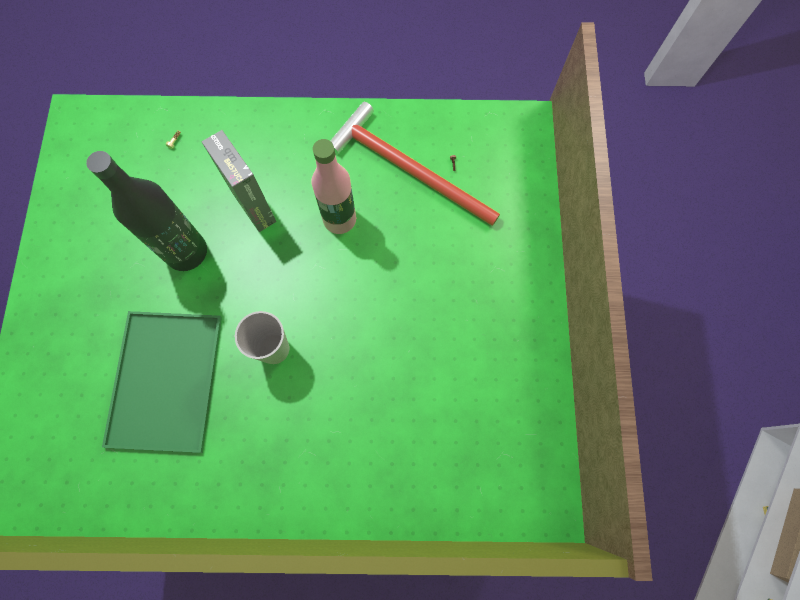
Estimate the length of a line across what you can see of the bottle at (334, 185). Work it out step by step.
True span ~ 5.8 cm
Edge pixels: (313, 190), (350, 182)
Span in the image = sqrt((350 - 313)**2 + (190 - 182)**2) = 38 px
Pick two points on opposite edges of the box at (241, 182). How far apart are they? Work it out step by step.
True span ~ 18.1 cm
Edge pixels: (213, 135), (268, 226)
Span in the image = sqrt((268 - 213)**2 + (226 - 135)**2) = 106 px
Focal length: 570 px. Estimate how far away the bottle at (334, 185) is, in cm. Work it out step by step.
Distance = focal length * true span / span in the image = 570 * 5.8 / 38 = 87.0 cm
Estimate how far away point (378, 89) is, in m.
2.149
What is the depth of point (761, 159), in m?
2.071
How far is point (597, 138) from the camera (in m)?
0.846
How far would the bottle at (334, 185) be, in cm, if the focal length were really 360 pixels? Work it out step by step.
Distance = focal length * true span / span in the image = 360 * 5.8 / 38 = 54.9 cm
